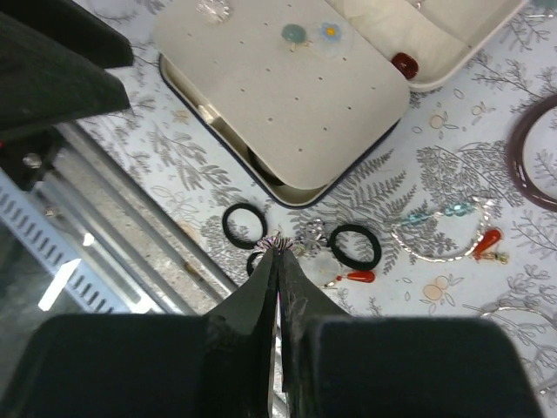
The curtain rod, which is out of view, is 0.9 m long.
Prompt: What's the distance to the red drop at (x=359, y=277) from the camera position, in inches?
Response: About 10.0 inches

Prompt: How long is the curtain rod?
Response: The curtain rod is 0.9 m long.

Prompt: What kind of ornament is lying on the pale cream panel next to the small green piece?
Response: A small blue flower with a yellow centre is next to it.

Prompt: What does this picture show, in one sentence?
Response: A dark gripper reaches down toward hair bands and small jewellery scattered on a leaf-patterned surface beside a cream case.

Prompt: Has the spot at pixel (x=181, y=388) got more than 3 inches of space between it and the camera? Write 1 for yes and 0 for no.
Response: 0

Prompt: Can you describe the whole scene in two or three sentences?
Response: A pale surface printed with grey leaves and small orange fruit holds black bands, a bracelet, red drop-shaped pieces and other trinkets. A cream case with a dark rim sits at the top, with small ornaments on it. Dark gripper parts show at the left and bottom, and metal rails run along the left side.

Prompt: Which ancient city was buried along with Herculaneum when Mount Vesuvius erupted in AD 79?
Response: Pompeii was buried in that eruption.

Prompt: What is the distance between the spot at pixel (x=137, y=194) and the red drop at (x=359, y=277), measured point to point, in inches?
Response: About 8.1 inches

